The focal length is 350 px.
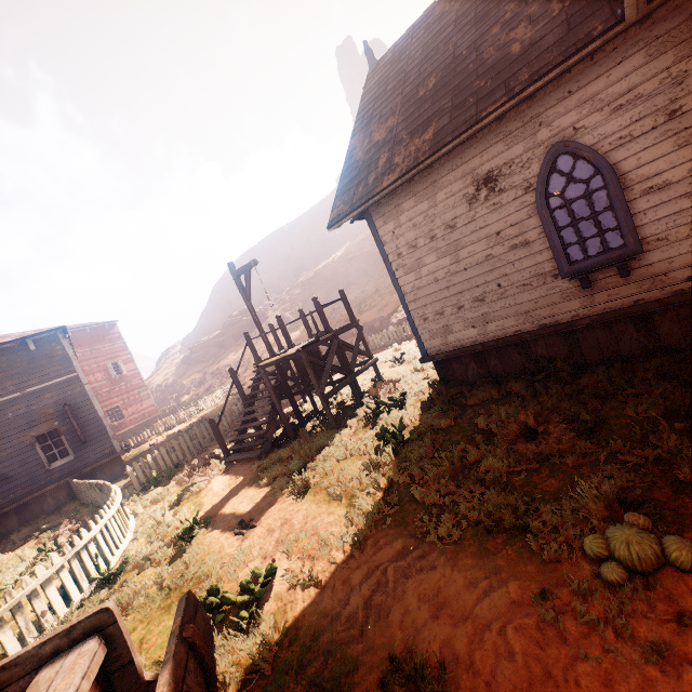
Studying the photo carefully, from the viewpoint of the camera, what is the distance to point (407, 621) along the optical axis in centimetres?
313

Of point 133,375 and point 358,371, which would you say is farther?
point 133,375

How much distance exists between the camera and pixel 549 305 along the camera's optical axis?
22.0 ft

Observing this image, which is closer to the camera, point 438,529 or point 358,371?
point 438,529

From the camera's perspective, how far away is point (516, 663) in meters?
2.49

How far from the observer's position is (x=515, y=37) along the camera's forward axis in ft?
20.6

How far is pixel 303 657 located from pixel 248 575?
5.75 feet

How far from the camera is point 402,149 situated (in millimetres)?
7578

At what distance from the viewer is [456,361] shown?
8.47 meters

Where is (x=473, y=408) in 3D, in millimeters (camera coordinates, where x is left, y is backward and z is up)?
(-2589, -7051, -1267)

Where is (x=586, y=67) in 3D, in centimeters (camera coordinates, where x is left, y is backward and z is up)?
(-370, -533, 429)

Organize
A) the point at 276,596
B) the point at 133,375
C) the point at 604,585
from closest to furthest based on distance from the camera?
the point at 604,585, the point at 276,596, the point at 133,375

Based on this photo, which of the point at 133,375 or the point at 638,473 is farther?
the point at 133,375

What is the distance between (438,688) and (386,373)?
11193mm

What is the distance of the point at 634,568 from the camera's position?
8.80ft

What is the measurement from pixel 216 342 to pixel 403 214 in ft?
167

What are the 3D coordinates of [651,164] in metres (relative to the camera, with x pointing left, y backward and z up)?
(-4.64, -5.26, 2.75)

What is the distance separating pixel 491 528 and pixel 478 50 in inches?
344

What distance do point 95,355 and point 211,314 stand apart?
39.5 metres

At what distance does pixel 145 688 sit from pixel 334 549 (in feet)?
8.52

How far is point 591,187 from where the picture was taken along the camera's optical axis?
13320mm

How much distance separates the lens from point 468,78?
685 cm

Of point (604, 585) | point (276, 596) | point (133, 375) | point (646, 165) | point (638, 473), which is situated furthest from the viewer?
point (133, 375)
